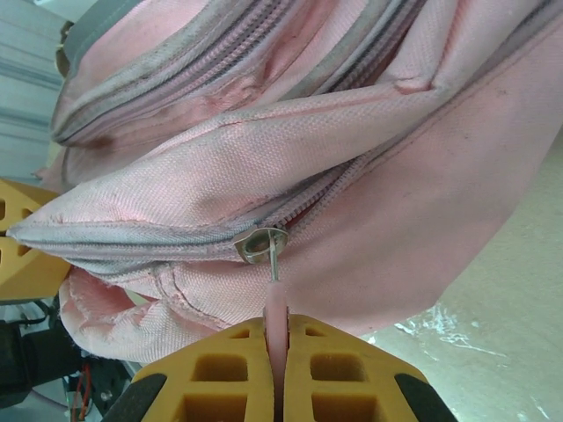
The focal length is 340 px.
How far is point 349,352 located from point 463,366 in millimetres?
168

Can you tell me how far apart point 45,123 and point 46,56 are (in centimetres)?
10.4

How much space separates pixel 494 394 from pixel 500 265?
0.235ft

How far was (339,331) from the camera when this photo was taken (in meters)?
0.082

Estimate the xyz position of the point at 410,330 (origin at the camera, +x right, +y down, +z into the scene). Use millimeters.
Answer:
(81, 77, 218)

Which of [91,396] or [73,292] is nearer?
[73,292]

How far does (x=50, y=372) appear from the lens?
0.397 metres

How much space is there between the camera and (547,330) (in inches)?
6.96

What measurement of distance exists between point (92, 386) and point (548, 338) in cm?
48.7

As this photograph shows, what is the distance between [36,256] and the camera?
0.477ft

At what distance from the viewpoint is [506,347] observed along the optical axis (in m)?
0.187

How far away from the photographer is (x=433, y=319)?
0.210 metres

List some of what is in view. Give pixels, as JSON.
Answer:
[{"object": "metal slider", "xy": [261, 244]}]

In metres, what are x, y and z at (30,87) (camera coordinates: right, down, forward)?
(-0.393, -0.190, 0.528)

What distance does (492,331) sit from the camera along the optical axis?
0.191 meters

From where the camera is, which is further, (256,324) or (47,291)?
(47,291)

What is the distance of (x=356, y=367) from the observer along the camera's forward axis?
70mm

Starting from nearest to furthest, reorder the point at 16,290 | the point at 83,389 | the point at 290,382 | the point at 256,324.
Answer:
the point at 290,382 < the point at 256,324 < the point at 16,290 < the point at 83,389
